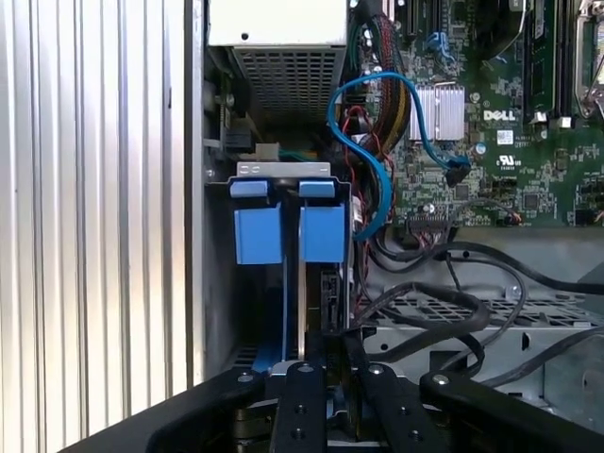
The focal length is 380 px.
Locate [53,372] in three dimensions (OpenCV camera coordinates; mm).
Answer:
(-223, 127, 332)

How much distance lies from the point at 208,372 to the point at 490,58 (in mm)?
288

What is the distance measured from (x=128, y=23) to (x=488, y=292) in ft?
1.290

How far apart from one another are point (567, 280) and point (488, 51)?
20.5cm

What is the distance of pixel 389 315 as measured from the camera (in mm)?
253

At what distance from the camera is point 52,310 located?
33.2 centimetres

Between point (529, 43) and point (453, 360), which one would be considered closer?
point (453, 360)

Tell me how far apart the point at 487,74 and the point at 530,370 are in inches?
9.03

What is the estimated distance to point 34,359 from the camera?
332mm

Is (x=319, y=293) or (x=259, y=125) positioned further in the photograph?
(x=259, y=125)

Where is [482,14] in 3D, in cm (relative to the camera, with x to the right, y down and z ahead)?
(13.5, -16.1, 27.4)

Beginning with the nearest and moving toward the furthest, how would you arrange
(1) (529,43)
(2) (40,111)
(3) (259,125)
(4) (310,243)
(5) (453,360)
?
(4) (310,243) < (5) (453,360) < (3) (259,125) < (1) (529,43) < (2) (40,111)

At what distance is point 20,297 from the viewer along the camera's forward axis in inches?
13.07

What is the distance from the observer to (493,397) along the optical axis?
0.090 meters

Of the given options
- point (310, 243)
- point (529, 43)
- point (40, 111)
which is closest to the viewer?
point (310, 243)

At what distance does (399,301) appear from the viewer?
0.296 meters

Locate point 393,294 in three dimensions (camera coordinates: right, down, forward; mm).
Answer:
(76, 53, 310)

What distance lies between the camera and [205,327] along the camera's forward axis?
0.172 meters

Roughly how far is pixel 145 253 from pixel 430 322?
0.243 m

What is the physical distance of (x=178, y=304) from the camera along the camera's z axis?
0.332m

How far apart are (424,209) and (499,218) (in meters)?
0.067

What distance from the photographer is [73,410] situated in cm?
33.2

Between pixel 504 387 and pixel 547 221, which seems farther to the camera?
pixel 547 221
